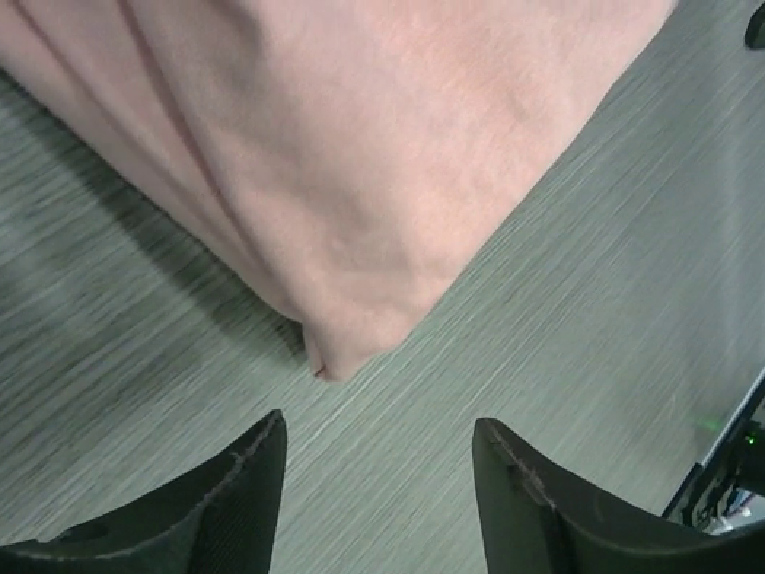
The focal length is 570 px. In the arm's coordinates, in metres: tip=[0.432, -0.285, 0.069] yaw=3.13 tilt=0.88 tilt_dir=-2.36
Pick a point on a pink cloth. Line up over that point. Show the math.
Pink cloth: pixel (344, 146)
Going straight down, the gripper lands at: (284, 374)
Offset right in the image ≈ -0.014 m (measured parallel to the ground, though from here the point appears right of the landing spot)
Offset up in the image ≈ 0.068 m
Image right, in the arm's axes = (cos(yaw), sin(yaw)) = (cos(3.13), sin(3.13)) = (-1.000, 0.012)
Image up, in the arm's axes = (-sin(yaw), cos(yaw)) = (-0.012, -1.000)
Move = offset right * image right + offset up * image up = -0.014 * (-1.000, 0.012) + 0.068 * (-0.012, -1.000) = (0.013, -0.068) m
New position = tip + move = (0.432, -0.285) + (0.013, -0.068) = (0.445, -0.353) m
Length of the move = sqrt(0.013^2 + (-0.068)^2) = 0.069 m
Already lined up (within 0.02 m)? 0.069 >= 0.02, so no
